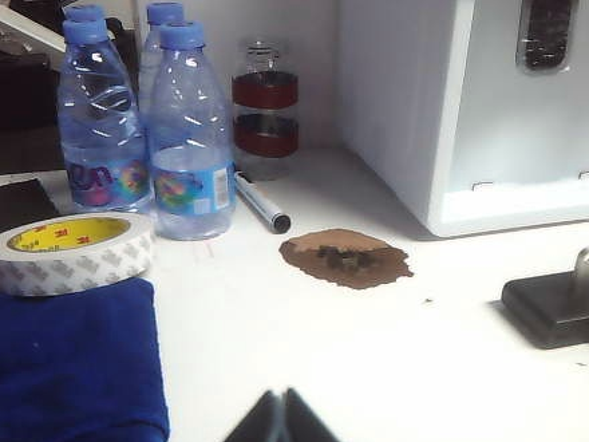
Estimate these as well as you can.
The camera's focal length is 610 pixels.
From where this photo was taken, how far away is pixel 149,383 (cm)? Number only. 30.1
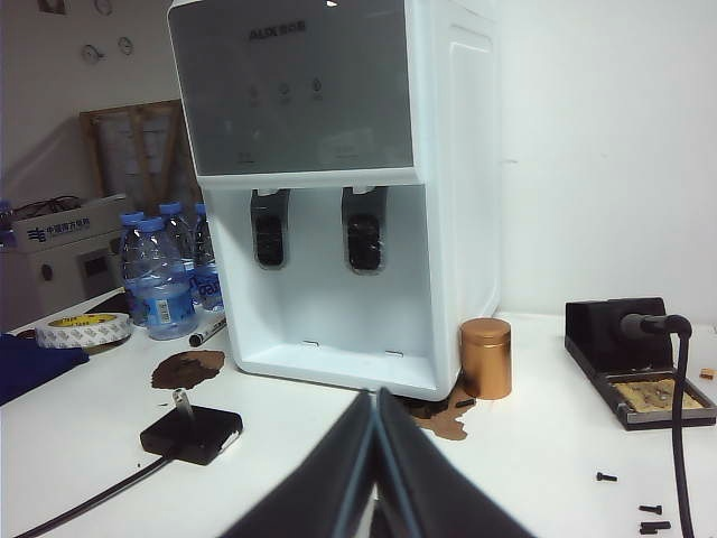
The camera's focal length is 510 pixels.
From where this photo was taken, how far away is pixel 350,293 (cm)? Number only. 53.5
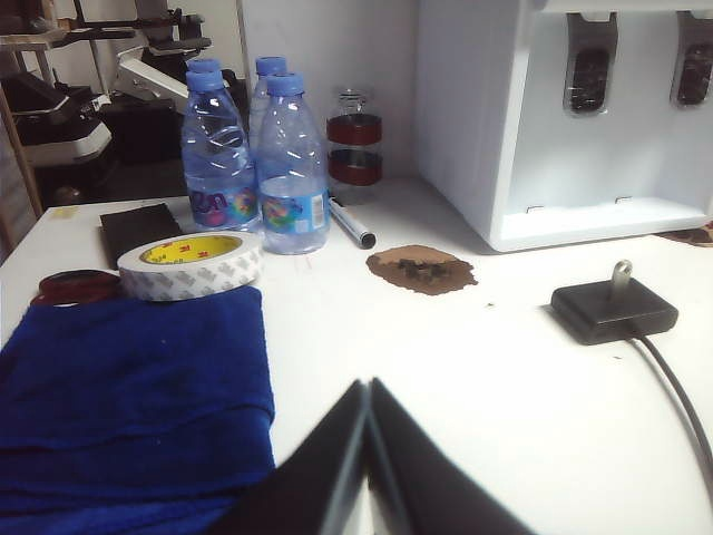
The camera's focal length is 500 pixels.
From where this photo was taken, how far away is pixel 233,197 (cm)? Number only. 49.2
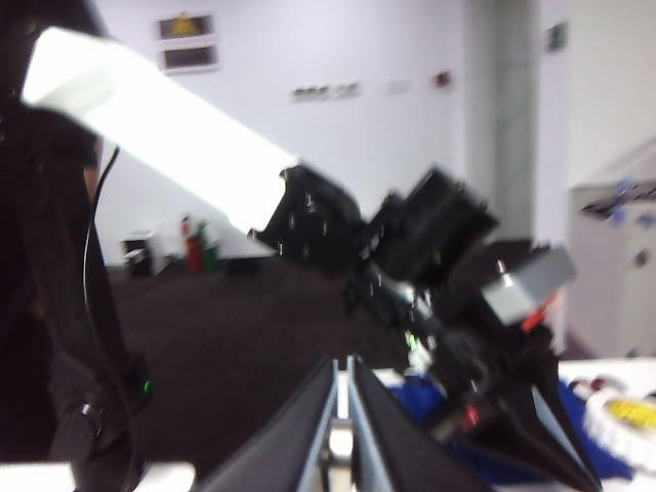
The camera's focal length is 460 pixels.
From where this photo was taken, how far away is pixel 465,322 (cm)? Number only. 29.3
